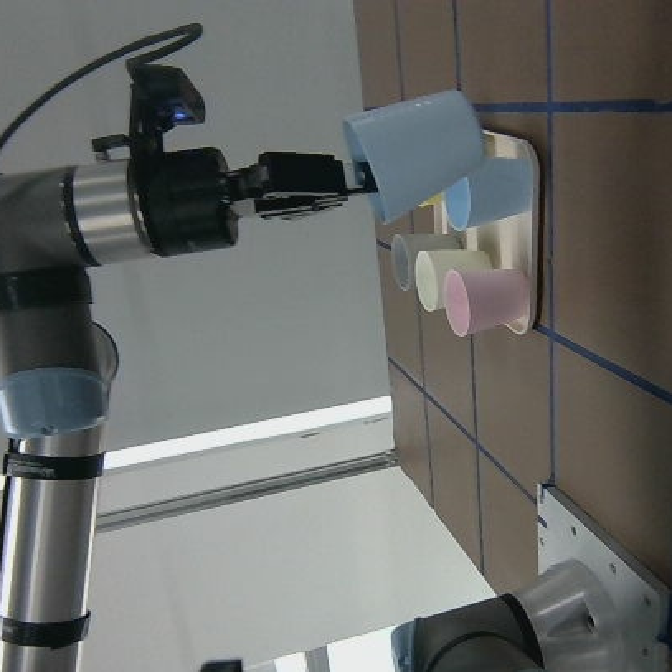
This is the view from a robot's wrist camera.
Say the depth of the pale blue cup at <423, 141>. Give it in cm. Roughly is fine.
Approximately 53 centimetres.
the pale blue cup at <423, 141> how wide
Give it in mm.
roughly 84 millimetres
